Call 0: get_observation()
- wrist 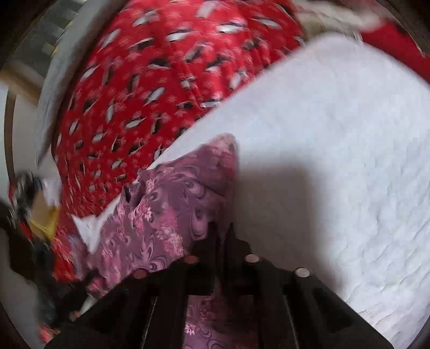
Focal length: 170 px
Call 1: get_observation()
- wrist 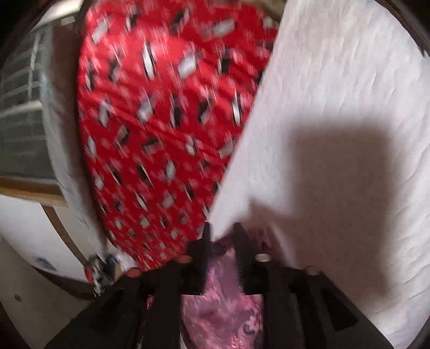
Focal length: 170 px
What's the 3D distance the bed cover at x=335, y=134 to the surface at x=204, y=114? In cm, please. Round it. 21 cm
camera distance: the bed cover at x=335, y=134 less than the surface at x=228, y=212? Yes
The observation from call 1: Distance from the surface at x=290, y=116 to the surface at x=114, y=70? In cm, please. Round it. 25 cm
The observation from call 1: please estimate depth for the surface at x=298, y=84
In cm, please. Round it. 11 cm
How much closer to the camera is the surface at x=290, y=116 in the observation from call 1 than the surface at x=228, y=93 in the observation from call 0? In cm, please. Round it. 18 cm
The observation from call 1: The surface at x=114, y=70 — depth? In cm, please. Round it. 17 cm
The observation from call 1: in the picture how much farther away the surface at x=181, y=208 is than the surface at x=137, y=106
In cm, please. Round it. 17 cm
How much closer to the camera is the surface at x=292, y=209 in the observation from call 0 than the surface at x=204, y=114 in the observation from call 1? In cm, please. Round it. 13 cm
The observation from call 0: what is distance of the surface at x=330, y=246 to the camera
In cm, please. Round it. 9 cm
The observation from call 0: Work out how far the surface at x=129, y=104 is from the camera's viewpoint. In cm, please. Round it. 28 cm
